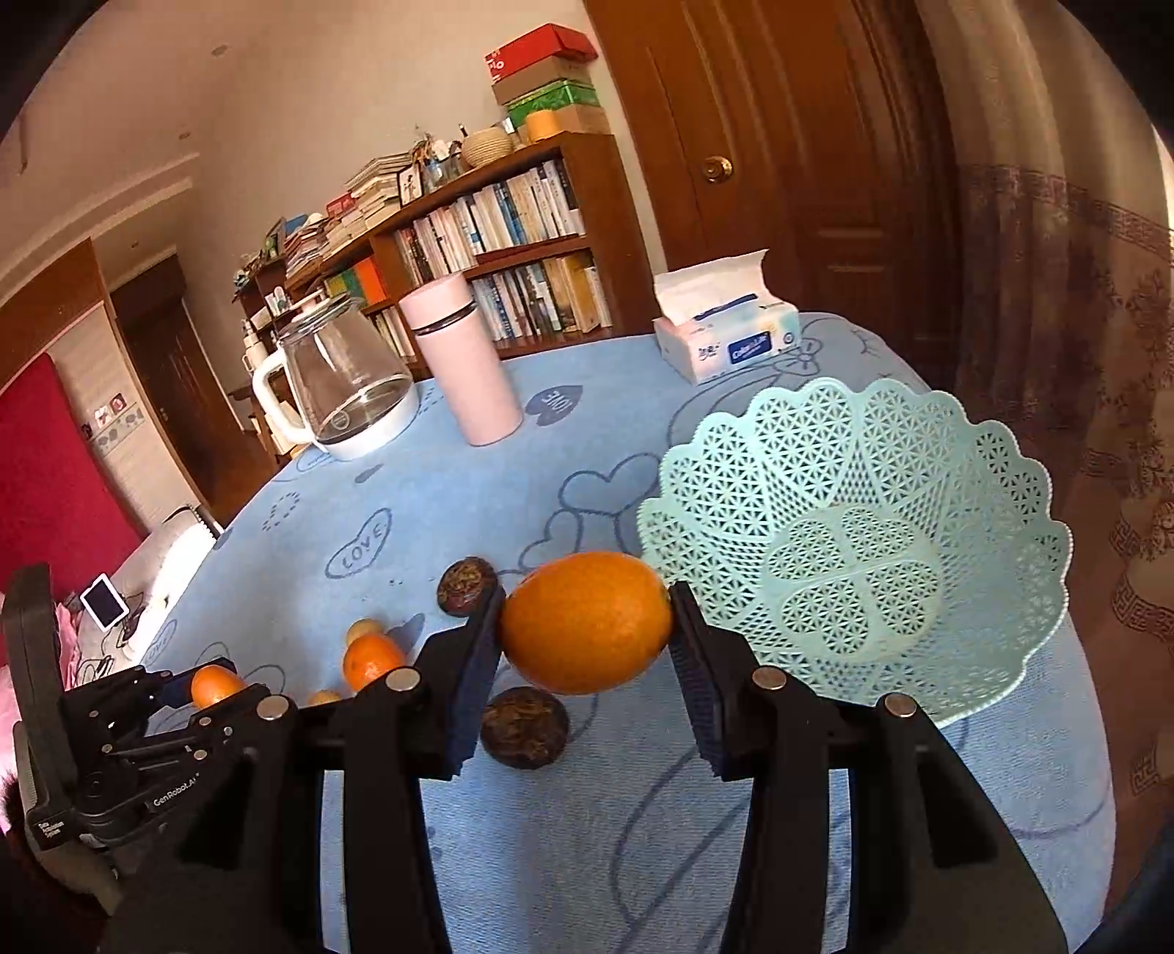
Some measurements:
Determine if the dark brown fruit at (462, 584) sits right or left of the lattice basket at (878, 541) in the picture. left
Does the width of the dropped orange at (585, 624) fall short of 1.9 centimetres? no
right or left: where does the lattice basket at (878, 541) have to go to get to the dropped orange at (585, 624)? left
